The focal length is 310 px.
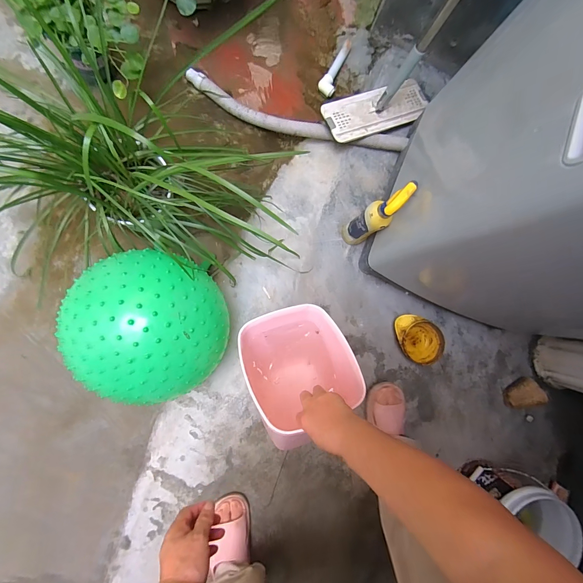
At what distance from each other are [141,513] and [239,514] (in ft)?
0.797

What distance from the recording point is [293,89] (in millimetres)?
952

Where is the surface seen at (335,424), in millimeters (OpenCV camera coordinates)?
(64, 191, 446)

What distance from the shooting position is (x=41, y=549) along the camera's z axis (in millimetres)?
752

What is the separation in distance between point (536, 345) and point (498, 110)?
68.1 cm

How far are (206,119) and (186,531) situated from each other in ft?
3.056

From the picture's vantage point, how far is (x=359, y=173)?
88.2 centimetres

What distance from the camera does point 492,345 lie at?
0.936 m

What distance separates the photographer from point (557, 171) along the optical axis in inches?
29.42

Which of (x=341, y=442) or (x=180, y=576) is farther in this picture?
(x=341, y=442)

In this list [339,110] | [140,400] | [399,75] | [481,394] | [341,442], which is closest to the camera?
[341,442]

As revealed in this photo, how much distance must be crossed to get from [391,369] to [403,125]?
2.323 ft

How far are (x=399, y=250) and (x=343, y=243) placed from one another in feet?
0.498

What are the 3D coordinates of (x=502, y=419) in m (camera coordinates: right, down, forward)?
(0.640, 0.389, 0.937)

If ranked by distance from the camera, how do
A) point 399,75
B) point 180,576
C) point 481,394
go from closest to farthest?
1. point 180,576
2. point 399,75
3. point 481,394

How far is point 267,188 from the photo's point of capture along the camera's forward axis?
0.894 m

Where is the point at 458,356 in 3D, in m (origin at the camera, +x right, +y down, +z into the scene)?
(0.491, 0.190, 0.906)

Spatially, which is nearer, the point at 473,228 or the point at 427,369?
the point at 427,369

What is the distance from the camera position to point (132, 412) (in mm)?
770

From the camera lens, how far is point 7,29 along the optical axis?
0.772 m

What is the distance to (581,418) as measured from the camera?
0.894 meters

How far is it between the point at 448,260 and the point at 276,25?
2.891 ft

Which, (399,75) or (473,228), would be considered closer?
(399,75)
